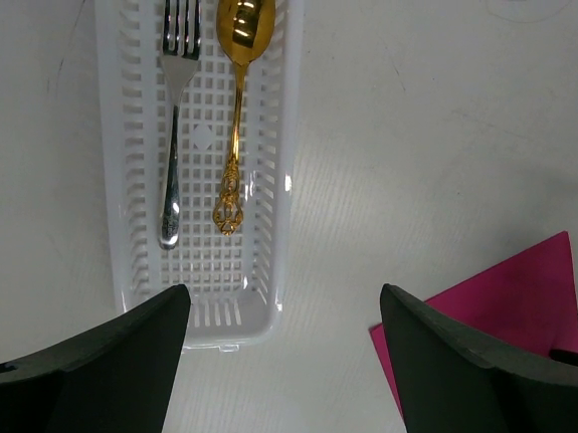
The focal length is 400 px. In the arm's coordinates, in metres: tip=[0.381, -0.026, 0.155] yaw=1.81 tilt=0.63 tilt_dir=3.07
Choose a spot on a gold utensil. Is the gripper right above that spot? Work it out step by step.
Gold utensil: at (243, 20)
Where the gripper would land: (244, 216)
Error right in the picture ≈ 0.002 m
Error up in the picture ≈ 0.120 m
Picture right, in the arm's axes = (cos(yaw), sin(yaw)) = (cos(1.81), sin(1.81)) = (-0.237, 0.972)
Picture up, in the arm's axes = (-sin(yaw), cos(yaw)) = (-0.972, -0.237)
Move = error right * picture right + error up * picture up = 0.002 * (-0.237, 0.972) + 0.120 * (-0.972, -0.237) = (-0.117, -0.026) m
New position = tip + move = (0.381, -0.026) + (-0.117, -0.026) = (0.264, -0.052) m
Distance to move = sqrt((-0.117)^2 + (-0.026)^2) = 0.120 m
Lined up (within 0.02 m)? 0.120 >= 0.02, so no
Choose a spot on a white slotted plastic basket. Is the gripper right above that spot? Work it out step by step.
White slotted plastic basket: at (232, 275)
Where the gripper would land: (244, 216)
Error right in the picture ≈ -0.010 m
Error up in the picture ≈ -0.045 m
Picture right, in the arm's axes = (cos(yaw), sin(yaw)) = (cos(1.81), sin(1.81)) = (-0.237, 0.972)
Picture up, in the arm's axes = (-sin(yaw), cos(yaw)) = (-0.972, -0.237)
Move = error right * picture right + error up * picture up = -0.010 * (-0.237, 0.972) + (-0.045) * (-0.972, -0.237) = (0.046, 0.001) m
New position = tip + move = (0.381, -0.026) + (0.046, 0.001) = (0.427, -0.025) m
Distance to move = sqrt(0.046^2 + 0.001^2) = 0.046 m
Lined up (within 0.02 m)? 0.046 >= 0.02, so no
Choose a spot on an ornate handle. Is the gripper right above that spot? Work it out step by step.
Ornate handle: at (228, 211)
Where the gripper would land: (244, 216)
Error right in the picture ≈ -0.010 m
Error up in the picture ≈ 0.004 m
Picture right, in the arm's axes = (cos(yaw), sin(yaw)) = (cos(1.81), sin(1.81)) = (-0.237, 0.972)
Picture up, in the arm's axes = (-sin(yaw), cos(yaw)) = (-0.972, -0.237)
Move = error right * picture right + error up * picture up = -0.010 * (-0.237, 0.972) + 0.004 * (-0.972, -0.237) = (-0.002, -0.011) m
New position = tip + move = (0.381, -0.026) + (-0.002, -0.011) = (0.379, -0.037) m
Distance to move = sqrt((-0.002)^2 + (-0.011)^2) = 0.011 m
Lined up (within 0.02 m)? 0.011 < 0.02, so yes
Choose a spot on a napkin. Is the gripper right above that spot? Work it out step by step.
Napkin: at (521, 301)
Where the gripper would land: (244, 216)
Error right in the picture ≈ 0.256 m
Error up in the picture ≈ -0.097 m
Picture right, in the arm's axes = (cos(yaw), sin(yaw)) = (cos(1.81), sin(1.81)) = (-0.237, 0.972)
Picture up, in the arm's axes = (-sin(yaw), cos(yaw)) = (-0.972, -0.237)
Move = error right * picture right + error up * picture up = 0.256 * (-0.237, 0.972) + (-0.097) * (-0.972, -0.237) = (0.034, 0.272) m
New position = tip + move = (0.381, -0.026) + (0.034, 0.272) = (0.415, 0.246) m
Distance to move = sqrt(0.034^2 + 0.272^2) = 0.274 m
Lined up (within 0.02 m)? 0.274 >= 0.02, so no
